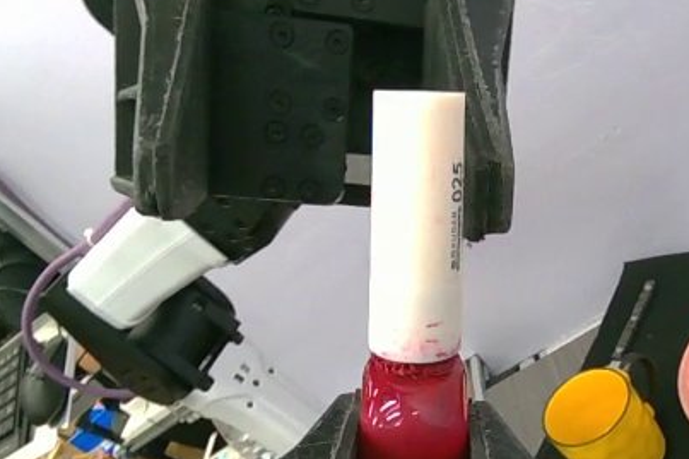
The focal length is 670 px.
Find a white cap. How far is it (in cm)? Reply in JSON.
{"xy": [418, 156], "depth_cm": 10.7}
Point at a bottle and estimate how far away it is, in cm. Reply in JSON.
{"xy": [414, 422], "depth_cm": 11.8}
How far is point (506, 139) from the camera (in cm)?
13.2
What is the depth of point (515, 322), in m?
0.903
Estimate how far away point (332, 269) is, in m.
0.843
